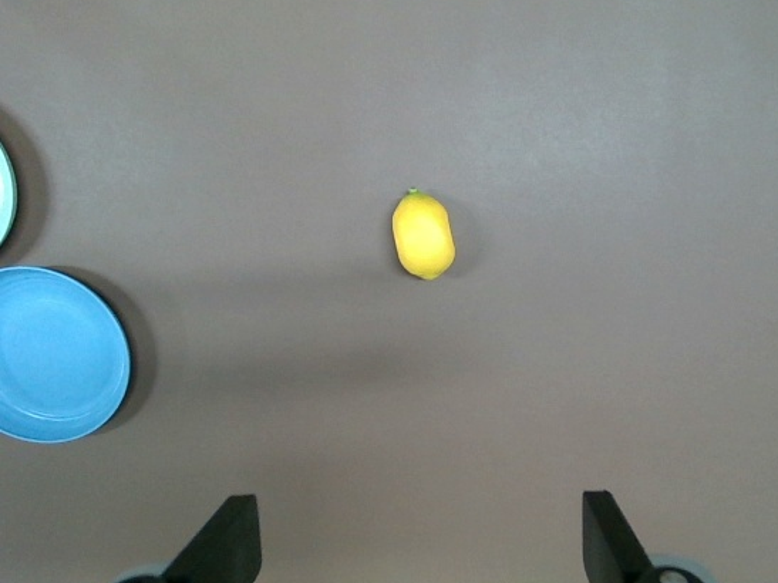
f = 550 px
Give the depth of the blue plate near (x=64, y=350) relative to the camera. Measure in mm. Depth: 601 millimeters.
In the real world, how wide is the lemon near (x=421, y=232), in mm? 55 millimeters wide.
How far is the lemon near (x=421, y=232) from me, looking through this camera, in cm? Estimated at 53 centimeters.
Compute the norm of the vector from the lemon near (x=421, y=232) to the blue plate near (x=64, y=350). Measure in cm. Around 42 centimeters.
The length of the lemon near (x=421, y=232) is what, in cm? 9 centimeters, roughly.
